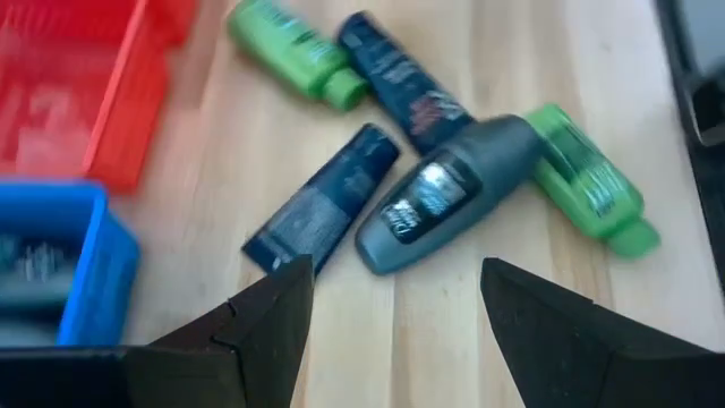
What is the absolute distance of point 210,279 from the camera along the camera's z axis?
20.5cm

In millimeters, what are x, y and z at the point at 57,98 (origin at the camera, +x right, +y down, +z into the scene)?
(-198, -71, 233)

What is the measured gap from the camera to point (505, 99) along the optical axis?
24.9 centimetres

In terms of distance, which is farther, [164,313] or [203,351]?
[164,313]

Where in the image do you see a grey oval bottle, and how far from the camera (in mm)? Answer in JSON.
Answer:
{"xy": [448, 193], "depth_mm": 188}

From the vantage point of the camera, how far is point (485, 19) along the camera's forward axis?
269mm

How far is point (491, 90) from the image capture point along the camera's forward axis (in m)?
0.251

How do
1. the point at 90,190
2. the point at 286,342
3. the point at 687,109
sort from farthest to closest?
the point at 687,109 → the point at 90,190 → the point at 286,342

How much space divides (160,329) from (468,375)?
0.167 metres

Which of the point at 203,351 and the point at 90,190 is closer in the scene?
the point at 203,351

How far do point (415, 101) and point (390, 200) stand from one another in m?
0.071

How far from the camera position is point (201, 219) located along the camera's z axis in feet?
0.707

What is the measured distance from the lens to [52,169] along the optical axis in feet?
0.712

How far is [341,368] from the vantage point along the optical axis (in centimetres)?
19.3

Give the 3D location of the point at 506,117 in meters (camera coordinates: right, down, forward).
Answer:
(0.078, -0.050, 0.203)

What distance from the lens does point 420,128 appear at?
0.228m

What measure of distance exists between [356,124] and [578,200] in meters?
0.139

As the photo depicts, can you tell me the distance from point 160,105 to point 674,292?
0.334 meters
